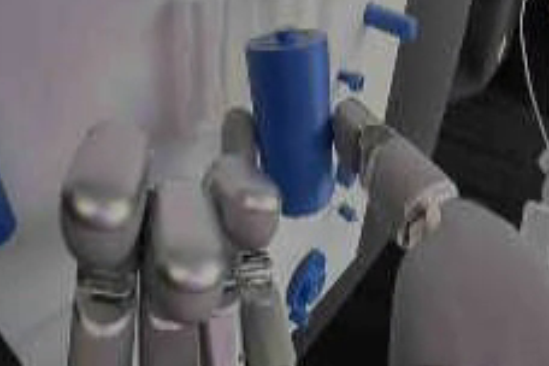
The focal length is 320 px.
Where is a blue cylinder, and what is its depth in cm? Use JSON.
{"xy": [290, 83], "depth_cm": 12.3}
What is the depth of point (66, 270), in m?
0.131
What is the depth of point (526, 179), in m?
1.713
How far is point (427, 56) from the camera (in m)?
0.454
